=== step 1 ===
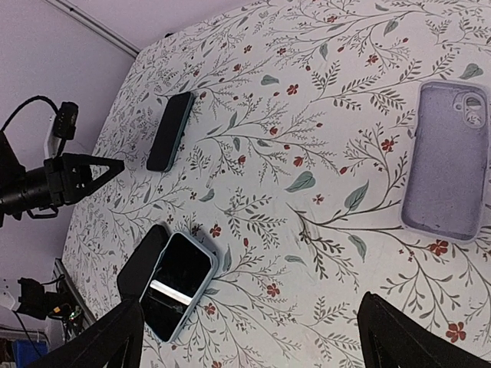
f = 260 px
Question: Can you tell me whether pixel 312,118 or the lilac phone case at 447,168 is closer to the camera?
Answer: The lilac phone case at 447,168

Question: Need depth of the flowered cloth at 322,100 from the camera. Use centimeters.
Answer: 28.1 centimetres

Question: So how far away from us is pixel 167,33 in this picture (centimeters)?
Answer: 63.0 centimetres

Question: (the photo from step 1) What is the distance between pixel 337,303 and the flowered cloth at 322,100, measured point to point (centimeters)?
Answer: 21.4 centimetres

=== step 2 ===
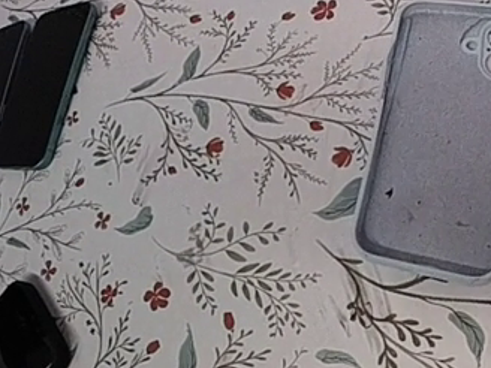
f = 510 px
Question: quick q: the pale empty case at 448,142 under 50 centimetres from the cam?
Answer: Yes

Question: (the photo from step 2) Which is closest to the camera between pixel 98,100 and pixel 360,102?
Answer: Pixel 360,102

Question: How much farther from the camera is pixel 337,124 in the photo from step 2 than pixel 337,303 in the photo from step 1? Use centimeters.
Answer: 6.7 centimetres

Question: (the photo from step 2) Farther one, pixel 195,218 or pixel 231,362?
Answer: Pixel 195,218

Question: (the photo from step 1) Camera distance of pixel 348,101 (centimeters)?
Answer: 26.1 centimetres

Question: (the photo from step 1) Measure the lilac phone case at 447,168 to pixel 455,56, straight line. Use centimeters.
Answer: 13.5 centimetres

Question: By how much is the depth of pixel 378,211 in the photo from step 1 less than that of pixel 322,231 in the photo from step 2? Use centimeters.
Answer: 4.5 centimetres

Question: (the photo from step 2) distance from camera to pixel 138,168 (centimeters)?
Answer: 32.0 centimetres

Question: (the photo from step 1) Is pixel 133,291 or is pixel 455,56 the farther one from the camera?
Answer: Pixel 133,291

